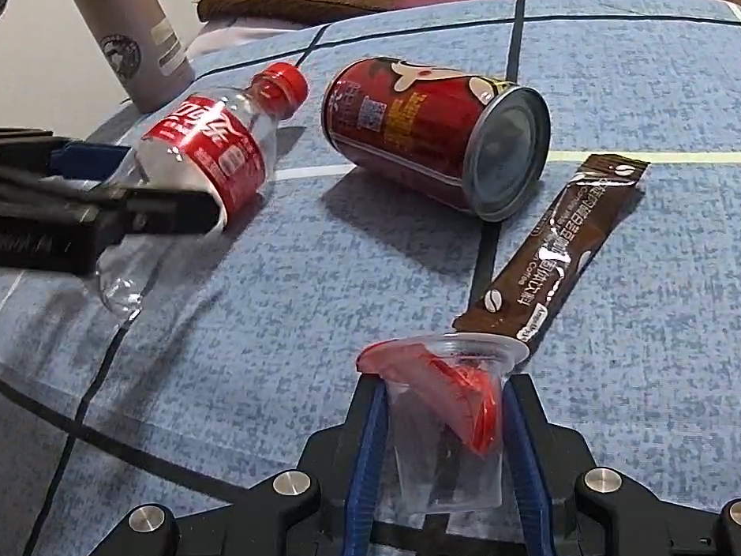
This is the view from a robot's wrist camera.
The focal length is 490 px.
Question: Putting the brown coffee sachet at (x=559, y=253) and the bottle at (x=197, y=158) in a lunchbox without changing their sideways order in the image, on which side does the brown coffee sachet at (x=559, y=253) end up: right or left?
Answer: right

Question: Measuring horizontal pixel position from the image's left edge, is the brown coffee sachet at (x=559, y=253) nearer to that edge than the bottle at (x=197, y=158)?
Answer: no

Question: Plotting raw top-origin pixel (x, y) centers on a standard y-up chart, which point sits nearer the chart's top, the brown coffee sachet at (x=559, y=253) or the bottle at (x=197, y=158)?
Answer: the brown coffee sachet

